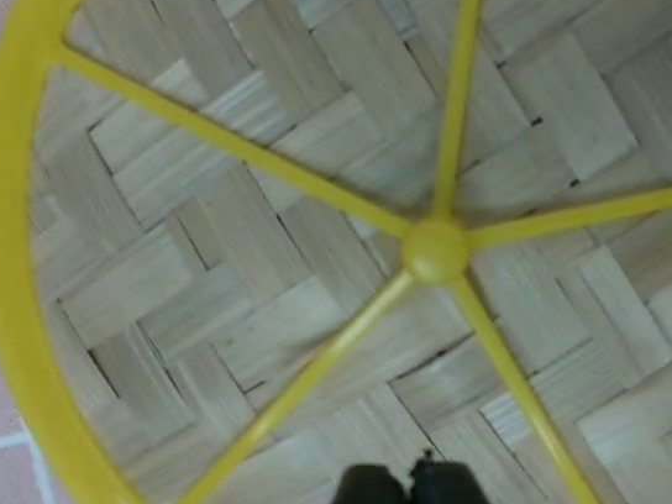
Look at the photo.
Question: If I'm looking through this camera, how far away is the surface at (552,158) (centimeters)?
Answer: About 24.1 cm.

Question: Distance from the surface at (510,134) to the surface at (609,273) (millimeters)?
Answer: About 38 mm.

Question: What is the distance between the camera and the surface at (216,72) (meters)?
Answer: About 0.252 m.

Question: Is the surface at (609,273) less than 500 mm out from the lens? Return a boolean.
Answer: True

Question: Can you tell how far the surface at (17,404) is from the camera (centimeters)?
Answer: About 26.7 cm.

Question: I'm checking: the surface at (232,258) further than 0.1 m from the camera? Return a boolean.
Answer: True

